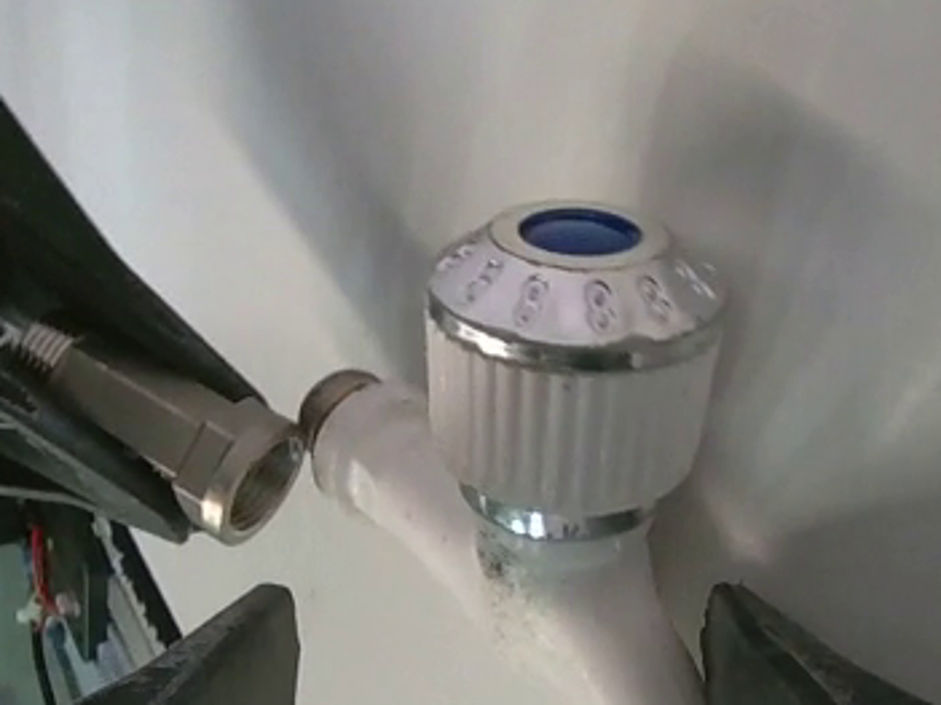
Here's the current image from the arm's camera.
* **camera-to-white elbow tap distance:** 12.9 cm
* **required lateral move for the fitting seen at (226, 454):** left
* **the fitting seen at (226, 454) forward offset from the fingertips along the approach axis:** 4.0 cm
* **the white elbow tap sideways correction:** 0.3 cm to the right
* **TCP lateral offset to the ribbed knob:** 0.9 cm to the right
